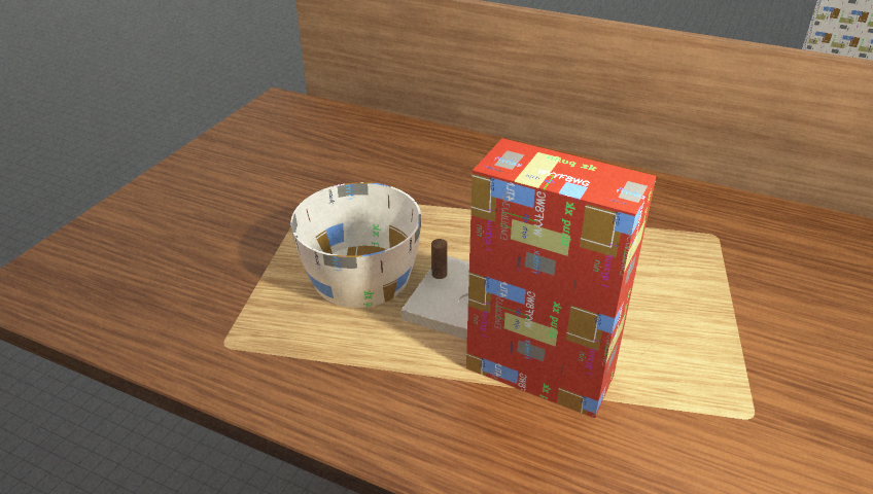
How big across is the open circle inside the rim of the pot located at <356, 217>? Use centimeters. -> 14.5 centimeters
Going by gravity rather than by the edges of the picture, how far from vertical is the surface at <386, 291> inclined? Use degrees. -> 15 degrees
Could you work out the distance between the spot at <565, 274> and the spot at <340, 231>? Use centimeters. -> 37.5 centimeters
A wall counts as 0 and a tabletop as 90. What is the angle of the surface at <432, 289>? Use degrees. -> 90 degrees
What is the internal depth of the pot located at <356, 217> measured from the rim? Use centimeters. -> 8.5 centimeters
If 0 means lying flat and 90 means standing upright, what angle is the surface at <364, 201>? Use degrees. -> 83 degrees
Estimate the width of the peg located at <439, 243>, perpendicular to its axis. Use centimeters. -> 1.9 centimeters
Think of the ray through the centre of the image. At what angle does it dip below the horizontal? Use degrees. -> 37 degrees
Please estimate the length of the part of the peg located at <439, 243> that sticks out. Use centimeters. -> 4.6 centimeters
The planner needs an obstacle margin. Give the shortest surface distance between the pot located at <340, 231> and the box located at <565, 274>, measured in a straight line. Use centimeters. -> 10.8 centimeters
